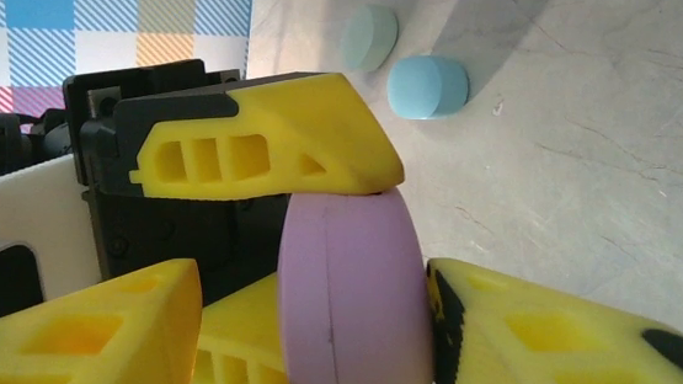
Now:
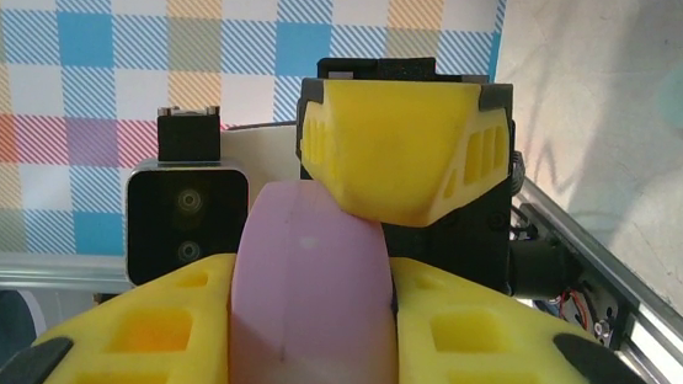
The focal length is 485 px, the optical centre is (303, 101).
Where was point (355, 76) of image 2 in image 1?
moved
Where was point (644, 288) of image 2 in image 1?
hidden
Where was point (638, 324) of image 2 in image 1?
hidden
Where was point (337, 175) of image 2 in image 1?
moved
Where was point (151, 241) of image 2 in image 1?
moved
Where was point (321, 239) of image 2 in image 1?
moved
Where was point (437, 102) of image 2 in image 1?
moved
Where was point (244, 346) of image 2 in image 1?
moved
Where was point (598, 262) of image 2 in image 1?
hidden
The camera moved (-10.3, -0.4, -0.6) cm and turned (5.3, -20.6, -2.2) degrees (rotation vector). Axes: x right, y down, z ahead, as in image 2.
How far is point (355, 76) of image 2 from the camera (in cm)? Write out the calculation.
Match in image 1: it moved, so can't triangulate
Depth by eye: about 16.9 cm
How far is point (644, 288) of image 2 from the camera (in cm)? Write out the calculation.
Match in image 1: hidden, so can't triangulate
Depth by eye: about 41.3 cm
